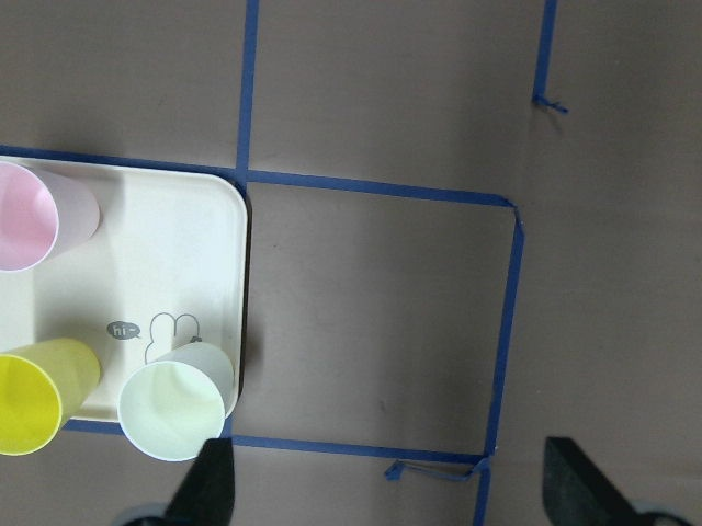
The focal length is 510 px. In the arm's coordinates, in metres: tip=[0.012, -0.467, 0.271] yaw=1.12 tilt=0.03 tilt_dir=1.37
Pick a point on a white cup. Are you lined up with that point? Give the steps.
White cup: at (173, 402)
Going straight down, the gripper lands at: (360, 297)
Gap right in the picture ≈ -0.165 m
Gap up in the picture ≈ -0.088 m
Picture right, in the arm's axes = (cos(yaw), sin(yaw)) = (cos(1.12), sin(1.12)) = (0.436, 0.900)
Picture up, in the arm's axes = (-sin(yaw), cos(yaw)) = (-0.900, 0.436)
Move = gap right * picture right + gap up * picture up = -0.165 * (0.436, 0.900) + (-0.088) * (-0.900, 0.436) = (0.007, -0.187) m
New position = tip + move = (0.012, -0.467) + (0.007, -0.187) = (0.019, -0.654) m
Distance to move = sqrt(0.007^2 + (-0.187)^2) = 0.187 m
Lined up (within 0.02 m)? 0.187 >= 0.02, so no
